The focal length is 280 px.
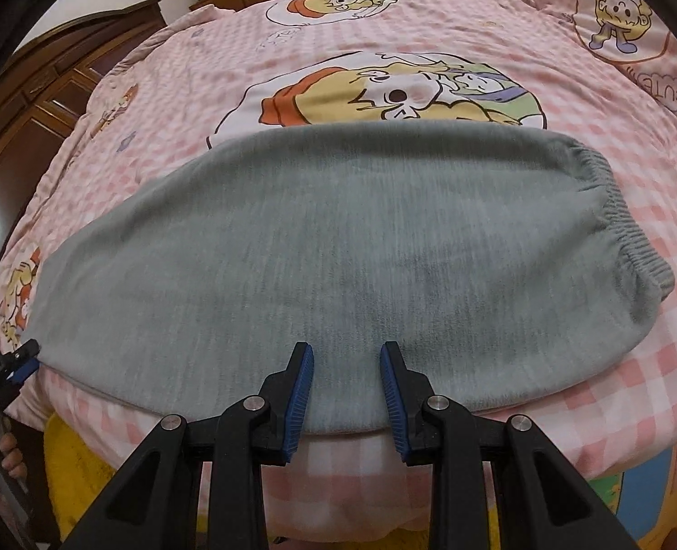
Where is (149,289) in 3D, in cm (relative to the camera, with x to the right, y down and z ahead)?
(-13.0, 0.9, 16.0)

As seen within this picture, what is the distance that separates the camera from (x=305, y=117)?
0.752 feet

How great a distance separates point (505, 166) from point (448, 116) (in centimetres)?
7.9

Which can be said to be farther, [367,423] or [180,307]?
[180,307]

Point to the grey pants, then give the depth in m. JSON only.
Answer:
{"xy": [330, 255], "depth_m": 0.139}

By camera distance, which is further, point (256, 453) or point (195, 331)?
point (195, 331)

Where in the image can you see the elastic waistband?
(621,219)

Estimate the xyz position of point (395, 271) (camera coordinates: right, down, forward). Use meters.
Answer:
(0.026, -0.002, 0.128)

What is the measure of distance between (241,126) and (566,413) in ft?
1.127

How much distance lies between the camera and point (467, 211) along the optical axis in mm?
134

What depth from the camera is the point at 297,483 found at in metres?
0.101

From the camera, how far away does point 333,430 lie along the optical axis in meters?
0.107

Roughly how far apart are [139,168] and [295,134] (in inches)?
9.58

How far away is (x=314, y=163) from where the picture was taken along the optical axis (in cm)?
16.6

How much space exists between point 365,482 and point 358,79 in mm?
332

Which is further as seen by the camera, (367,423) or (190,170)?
(190,170)

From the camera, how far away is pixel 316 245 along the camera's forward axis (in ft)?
0.473

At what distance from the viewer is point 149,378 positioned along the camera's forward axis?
0.130 m

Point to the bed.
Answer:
[621,382]

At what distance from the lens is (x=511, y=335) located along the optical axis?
10.3cm
